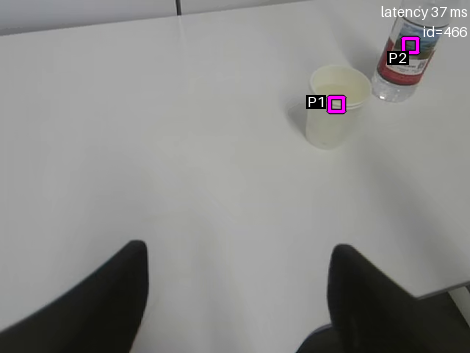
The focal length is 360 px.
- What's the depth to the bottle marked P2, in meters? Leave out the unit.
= 0.453
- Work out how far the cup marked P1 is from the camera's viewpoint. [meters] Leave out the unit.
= 0.399
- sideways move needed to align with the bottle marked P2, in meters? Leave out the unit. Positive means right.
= +0.214
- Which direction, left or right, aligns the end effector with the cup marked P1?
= right
